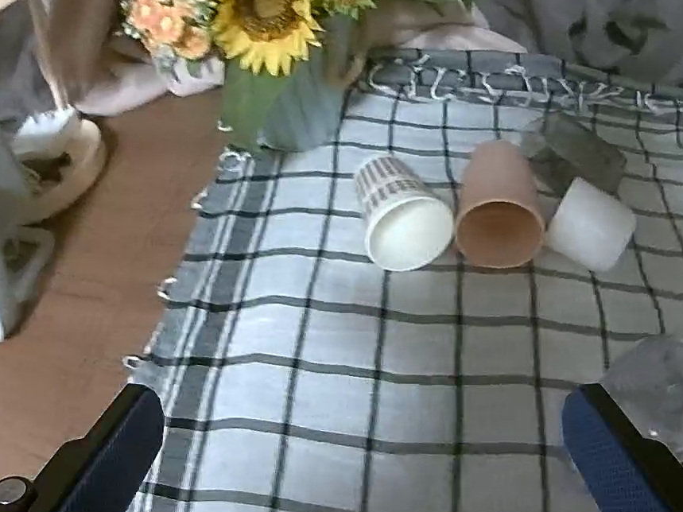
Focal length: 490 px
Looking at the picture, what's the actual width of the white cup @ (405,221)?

6.5 cm.

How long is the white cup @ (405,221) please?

9.7 cm.

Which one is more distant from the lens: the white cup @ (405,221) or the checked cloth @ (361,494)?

The white cup.

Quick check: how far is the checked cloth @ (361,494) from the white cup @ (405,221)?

20.8 cm.

